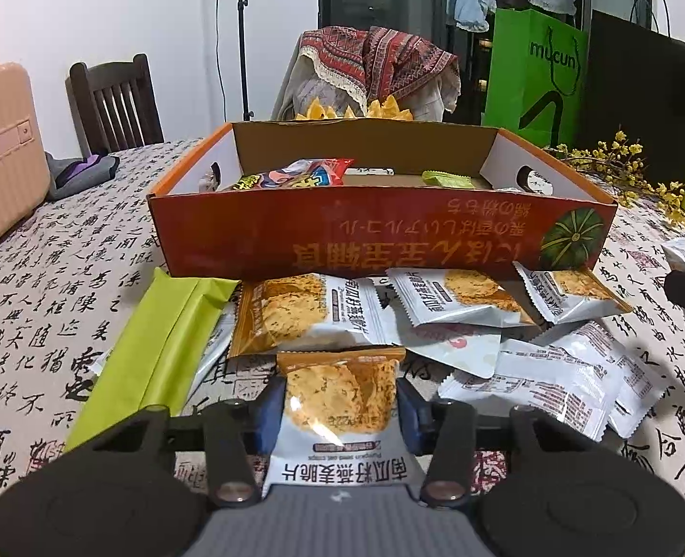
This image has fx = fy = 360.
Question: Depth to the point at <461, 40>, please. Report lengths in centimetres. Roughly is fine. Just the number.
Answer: 215

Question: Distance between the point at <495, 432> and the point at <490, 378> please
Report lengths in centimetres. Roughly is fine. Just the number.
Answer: 8

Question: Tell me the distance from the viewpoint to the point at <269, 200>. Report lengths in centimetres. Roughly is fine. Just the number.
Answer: 20

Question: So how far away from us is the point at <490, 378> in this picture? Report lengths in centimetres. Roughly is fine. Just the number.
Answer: 16

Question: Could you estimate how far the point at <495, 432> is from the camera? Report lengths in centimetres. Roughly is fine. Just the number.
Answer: 9

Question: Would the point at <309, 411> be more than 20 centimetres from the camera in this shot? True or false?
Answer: False

